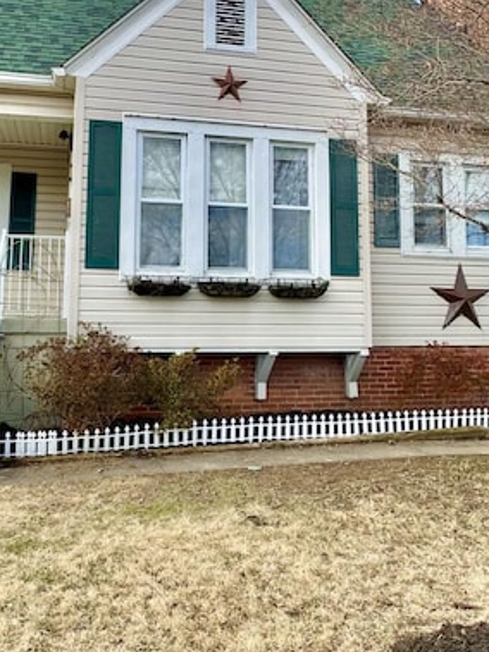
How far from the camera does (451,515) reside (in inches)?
222

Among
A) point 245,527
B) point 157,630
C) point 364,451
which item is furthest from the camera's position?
point 364,451

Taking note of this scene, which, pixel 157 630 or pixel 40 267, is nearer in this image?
pixel 157 630

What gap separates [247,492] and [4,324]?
3853mm

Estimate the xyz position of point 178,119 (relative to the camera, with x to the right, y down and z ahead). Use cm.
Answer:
(-87, -271, 811)

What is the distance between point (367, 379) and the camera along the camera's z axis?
9641 mm

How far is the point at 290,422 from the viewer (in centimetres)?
851

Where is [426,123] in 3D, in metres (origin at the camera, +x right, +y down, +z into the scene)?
(2.37, -2.71, 8.39)

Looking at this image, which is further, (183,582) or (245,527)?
(245,527)

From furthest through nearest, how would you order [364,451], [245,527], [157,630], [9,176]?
[9,176], [364,451], [245,527], [157,630]

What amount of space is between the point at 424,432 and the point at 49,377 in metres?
4.88

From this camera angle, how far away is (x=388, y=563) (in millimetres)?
4614

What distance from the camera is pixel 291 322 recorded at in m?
8.63

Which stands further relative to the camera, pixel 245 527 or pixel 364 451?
pixel 364 451

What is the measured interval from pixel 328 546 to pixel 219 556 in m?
0.80

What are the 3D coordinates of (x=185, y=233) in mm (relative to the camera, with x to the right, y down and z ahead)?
(-773, -1227, 8151)

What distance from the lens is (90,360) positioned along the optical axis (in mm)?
7369

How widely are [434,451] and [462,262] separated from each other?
343 centimetres

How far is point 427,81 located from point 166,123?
3225 millimetres

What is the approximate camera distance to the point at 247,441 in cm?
820

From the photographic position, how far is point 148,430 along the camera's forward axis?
310 inches

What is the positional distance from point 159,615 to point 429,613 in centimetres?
149

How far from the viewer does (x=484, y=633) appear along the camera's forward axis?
3.65m
